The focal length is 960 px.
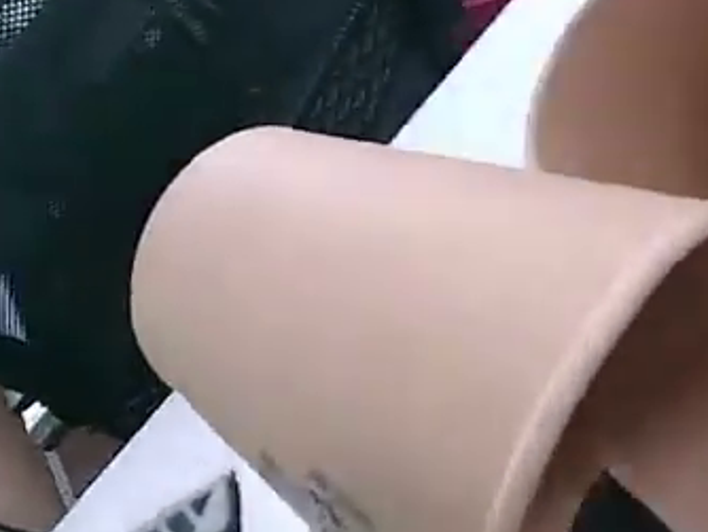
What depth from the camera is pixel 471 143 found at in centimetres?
40.5

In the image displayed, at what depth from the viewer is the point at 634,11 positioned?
0.192 metres

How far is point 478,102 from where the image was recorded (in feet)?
1.363

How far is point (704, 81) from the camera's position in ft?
0.663
